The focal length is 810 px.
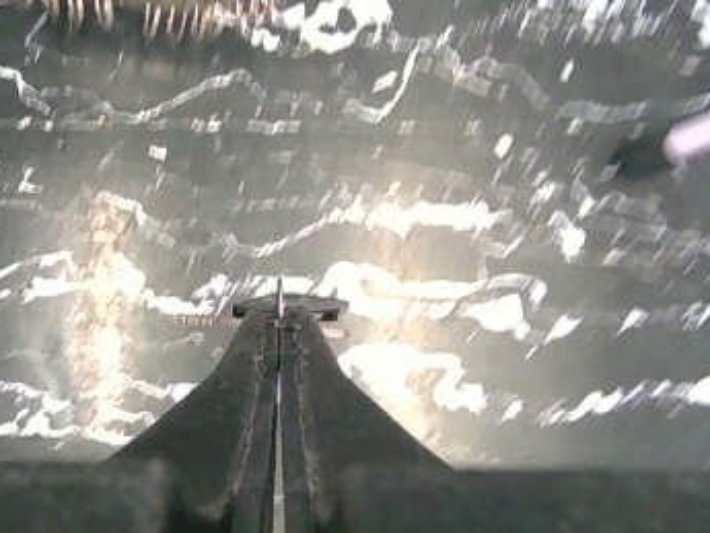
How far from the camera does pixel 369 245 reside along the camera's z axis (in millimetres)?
388

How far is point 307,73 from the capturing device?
1.270ft

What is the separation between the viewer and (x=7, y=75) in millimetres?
375

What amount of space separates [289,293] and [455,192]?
9.3 centimetres

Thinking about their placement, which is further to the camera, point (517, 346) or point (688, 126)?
point (517, 346)

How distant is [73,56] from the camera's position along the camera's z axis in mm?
378

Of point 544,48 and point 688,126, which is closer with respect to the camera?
point 688,126

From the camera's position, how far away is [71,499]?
3.3cm

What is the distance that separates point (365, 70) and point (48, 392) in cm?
21.5

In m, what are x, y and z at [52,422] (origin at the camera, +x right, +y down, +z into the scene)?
(-0.143, 0.074, 0.374)

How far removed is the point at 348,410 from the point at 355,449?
0.01 m

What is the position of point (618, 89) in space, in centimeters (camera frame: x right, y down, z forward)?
(12.8, -8.6, 39.9)

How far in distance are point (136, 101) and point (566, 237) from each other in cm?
21.7

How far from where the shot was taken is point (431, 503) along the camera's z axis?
34 millimetres

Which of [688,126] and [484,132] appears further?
[484,132]

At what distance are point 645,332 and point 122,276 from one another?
0.821ft

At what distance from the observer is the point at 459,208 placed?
1.285 ft

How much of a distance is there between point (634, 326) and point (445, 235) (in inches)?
3.93

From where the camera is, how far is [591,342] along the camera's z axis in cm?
39.6

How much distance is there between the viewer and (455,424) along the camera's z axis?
0.39 metres

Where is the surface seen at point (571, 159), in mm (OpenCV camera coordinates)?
(104, -52, 397)
